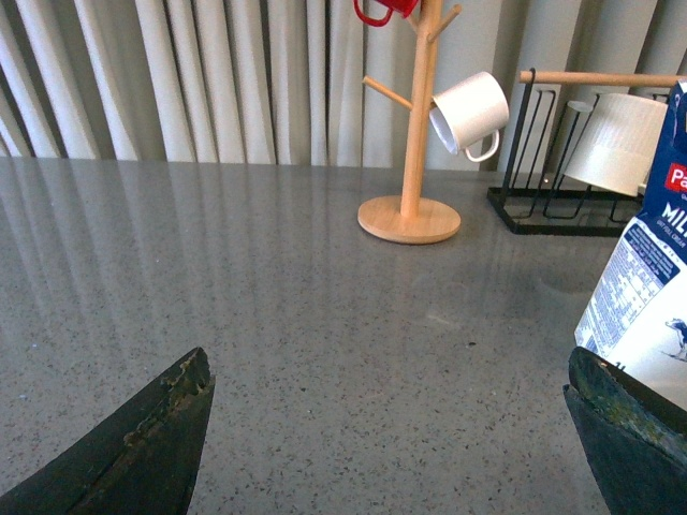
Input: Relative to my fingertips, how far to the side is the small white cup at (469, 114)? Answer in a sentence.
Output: In the left-right direction, the small white cup at (469, 114) is displaced from the claw by 12.5 cm to the right.
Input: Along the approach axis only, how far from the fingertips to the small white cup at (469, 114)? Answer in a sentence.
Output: To be level with the small white cup at (469, 114), the gripper must still advance 39.3 cm.
